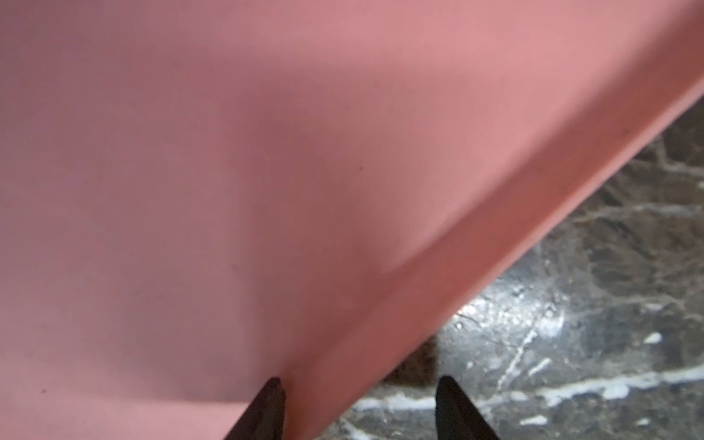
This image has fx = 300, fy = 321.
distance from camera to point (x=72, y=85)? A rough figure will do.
8 centimetres
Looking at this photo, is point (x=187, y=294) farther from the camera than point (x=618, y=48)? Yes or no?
Yes
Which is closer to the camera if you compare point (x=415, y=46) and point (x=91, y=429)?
Point (x=415, y=46)
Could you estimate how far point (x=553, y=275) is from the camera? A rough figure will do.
9 centimetres
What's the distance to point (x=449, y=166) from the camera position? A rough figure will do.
8 centimetres
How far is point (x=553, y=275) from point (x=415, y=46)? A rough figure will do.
7 centimetres
